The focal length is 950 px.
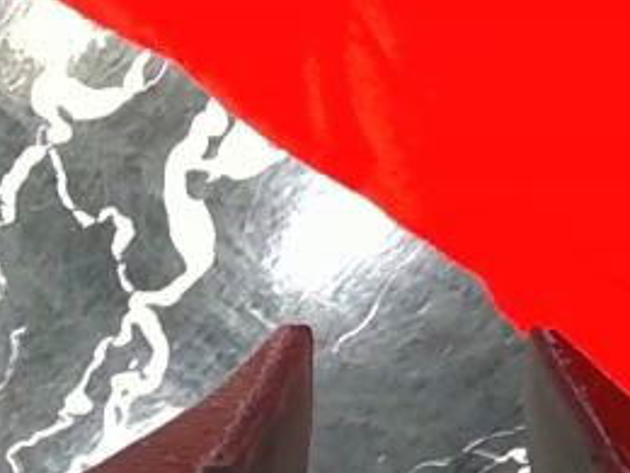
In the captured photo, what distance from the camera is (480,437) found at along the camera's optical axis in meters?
0.255

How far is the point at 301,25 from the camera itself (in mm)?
220

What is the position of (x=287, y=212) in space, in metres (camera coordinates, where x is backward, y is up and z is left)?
(-0.248, 0.006, 0.007)

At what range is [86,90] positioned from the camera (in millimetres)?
252

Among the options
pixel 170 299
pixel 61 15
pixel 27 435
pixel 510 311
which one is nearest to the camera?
pixel 510 311

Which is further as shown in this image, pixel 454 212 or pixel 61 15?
pixel 61 15

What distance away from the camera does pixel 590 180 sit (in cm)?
20.4

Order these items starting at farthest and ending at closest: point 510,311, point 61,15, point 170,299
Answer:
point 170,299 → point 61,15 → point 510,311

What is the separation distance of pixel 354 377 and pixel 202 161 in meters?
0.071

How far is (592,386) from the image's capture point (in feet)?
0.368

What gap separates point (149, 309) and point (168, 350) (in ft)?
0.043

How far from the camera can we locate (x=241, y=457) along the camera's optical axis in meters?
0.096

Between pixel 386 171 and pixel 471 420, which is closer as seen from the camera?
pixel 386 171

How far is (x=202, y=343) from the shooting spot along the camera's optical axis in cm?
27.0

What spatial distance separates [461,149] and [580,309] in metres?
0.047

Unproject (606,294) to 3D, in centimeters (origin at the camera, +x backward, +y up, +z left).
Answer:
(-21.2, -1.3, -6.7)

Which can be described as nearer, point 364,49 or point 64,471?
point 364,49

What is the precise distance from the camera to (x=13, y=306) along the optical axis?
11.18 inches

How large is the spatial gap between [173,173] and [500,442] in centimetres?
11.3

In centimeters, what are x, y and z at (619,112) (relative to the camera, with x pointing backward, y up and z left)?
(-19.9, 2.7, -6.6)

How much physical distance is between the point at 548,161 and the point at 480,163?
1.5cm

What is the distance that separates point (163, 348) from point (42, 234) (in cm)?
4.6

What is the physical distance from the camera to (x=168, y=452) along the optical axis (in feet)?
0.321
